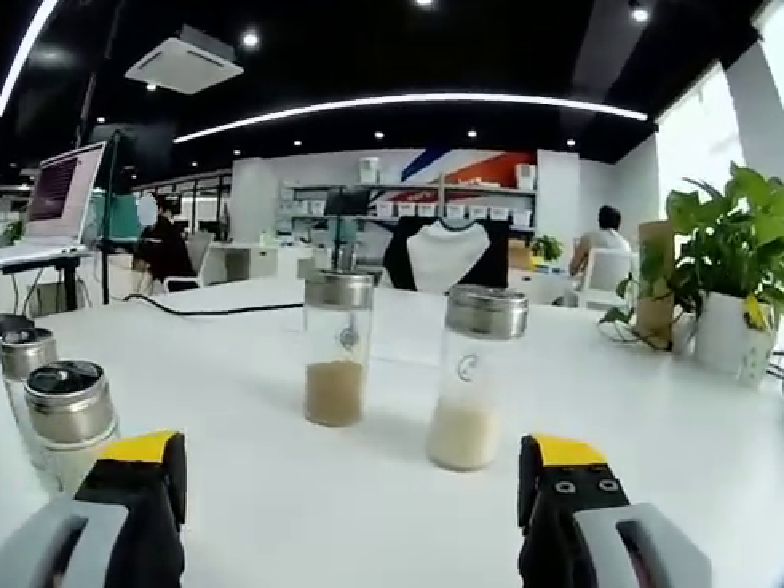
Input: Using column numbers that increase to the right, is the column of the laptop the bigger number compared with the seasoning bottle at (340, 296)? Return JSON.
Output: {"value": "no"}
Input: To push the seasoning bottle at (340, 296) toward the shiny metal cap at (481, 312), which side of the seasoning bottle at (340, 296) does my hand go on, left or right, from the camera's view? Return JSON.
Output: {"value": "left"}
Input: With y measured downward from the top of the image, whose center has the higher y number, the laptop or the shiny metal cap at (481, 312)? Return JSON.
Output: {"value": "the shiny metal cap"}
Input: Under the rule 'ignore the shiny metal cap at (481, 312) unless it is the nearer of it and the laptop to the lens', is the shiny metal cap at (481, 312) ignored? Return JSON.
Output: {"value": "no"}
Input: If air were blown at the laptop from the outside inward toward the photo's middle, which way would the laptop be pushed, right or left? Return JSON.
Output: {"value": "right"}
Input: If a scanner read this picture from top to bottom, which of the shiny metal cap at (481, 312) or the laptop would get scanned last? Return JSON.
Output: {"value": "the shiny metal cap"}
